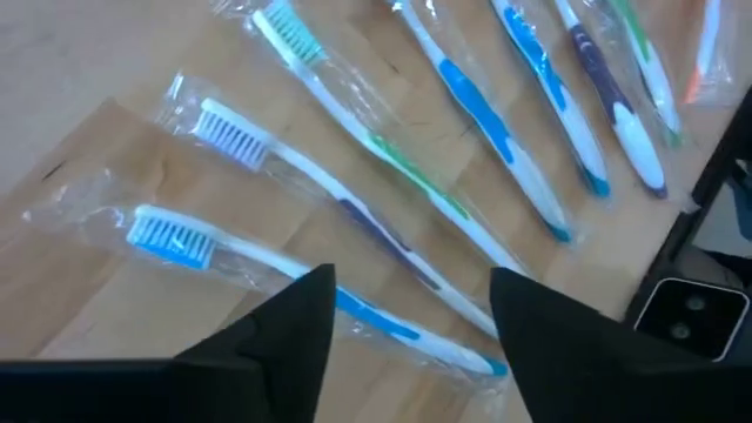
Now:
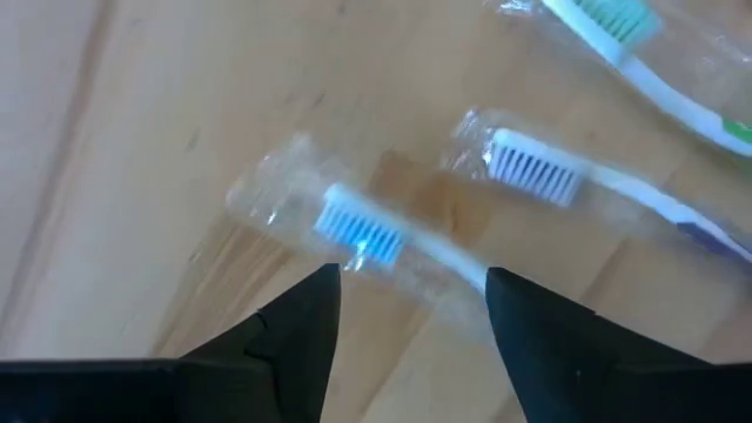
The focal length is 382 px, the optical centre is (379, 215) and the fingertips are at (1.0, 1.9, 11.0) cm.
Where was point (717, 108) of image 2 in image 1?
[364, 122]
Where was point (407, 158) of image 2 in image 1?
[123, 105]
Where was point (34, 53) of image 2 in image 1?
out of view
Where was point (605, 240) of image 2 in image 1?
[290, 208]
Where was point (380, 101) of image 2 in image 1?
[98, 47]
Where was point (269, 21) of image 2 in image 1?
out of view
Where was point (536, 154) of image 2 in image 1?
[231, 121]
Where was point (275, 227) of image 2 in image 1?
out of view
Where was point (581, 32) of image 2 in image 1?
[277, 47]
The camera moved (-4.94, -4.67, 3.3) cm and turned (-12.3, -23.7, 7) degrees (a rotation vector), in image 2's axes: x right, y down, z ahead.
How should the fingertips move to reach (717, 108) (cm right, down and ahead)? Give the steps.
In image 1: (364, 122)
Lens distortion: small
Without the rotation = (364, 122) rotated by (12.3, 23.7, -7) degrees = (516, 10)
Shift in x = 516 − 717 = -201 px
Pixels from centre = 516 − 379 = 137 px
Depth = (focal length × move right − pixels from centre × move ahead) / shift = (382 × (-4.94) − 137 × 3.3) / (-201) = (-1887.08 − 452.1) / (-201) = -2339.18 / (-201) = 11.6 cm
Right of the camera = (x − centre x) × depth / focal length = (717 − 379) × 11.6 / 382 = 10.3 cm
Down from the camera = (y − centre y) × depth / focal length = (108 − 215) × 11.6 / 382 = -3.2 cm
From the fingertips = (right, down, depth) − fingertips = (10.3, -3.2, 11.6) − (1.0, 1.9, 11.0) = (9.3, -5.1, 0.6) cm
If I closed now, would that point be between the fingertips? no
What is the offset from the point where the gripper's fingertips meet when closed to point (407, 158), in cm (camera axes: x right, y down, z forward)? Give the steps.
In image 1: (123, 105)
Lens distortion: small
Without the rotation = (123, 105) rotated by (12.3, 23.7, -7) degrees = (286, 57)
Shift in x = 286 − 407 = -121 px
Pixels from centre = 286 − 379 = -93 px
Depth = (focal length × move right − pixels from centre × move ahead) / shift = (382 × (-4.94) − (-93) × 3.3) / (-121) = (-1887.08 − (-306.9)) / (-121) = -1580.18 / (-121) = 13.1 cm
Right of the camera = (x − centre x) × depth / focal length = (407 − 379) × 13.1 / 382 = 1.0 cm
Down from the camera = (y − centre y) × depth / focal length = (158 − 215) × 13.1 / 382 = -2.0 cm
From the fingertips = (right, down, depth) − fingertips = (1.0, -2.0, 13.1) − (1.0, 1.9, 11.0) = (0.0, -3.9, 2.1) cm
If I closed now, would that point be between the fingertips? no
